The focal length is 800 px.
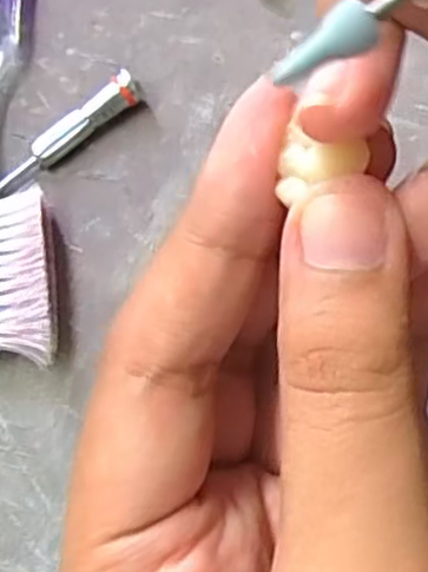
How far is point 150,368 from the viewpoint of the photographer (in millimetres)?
109

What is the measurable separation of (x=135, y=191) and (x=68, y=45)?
46 millimetres

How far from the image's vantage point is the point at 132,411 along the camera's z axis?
109 millimetres

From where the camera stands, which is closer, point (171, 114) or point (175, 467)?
point (175, 467)

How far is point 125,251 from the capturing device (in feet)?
0.608

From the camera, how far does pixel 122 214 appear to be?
18.9cm

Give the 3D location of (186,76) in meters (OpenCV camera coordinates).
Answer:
(-0.007, -0.053, 0.200)

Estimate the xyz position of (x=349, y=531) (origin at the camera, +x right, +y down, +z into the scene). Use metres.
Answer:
(0.015, 0.027, 0.090)

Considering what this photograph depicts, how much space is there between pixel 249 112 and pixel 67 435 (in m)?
0.093

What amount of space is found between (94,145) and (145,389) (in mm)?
100

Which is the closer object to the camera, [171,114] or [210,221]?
[210,221]

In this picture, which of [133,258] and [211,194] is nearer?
[211,194]

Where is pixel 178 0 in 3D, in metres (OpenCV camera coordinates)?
(-0.009, -0.075, 0.208)

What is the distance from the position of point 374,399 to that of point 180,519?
0.034 meters

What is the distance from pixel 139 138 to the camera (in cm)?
19.6

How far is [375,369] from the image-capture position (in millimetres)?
97

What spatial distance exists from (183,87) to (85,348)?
0.228ft

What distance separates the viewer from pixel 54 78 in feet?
0.663

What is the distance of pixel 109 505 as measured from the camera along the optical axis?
0.359 feet

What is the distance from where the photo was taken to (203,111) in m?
0.197

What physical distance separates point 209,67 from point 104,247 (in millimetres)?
54
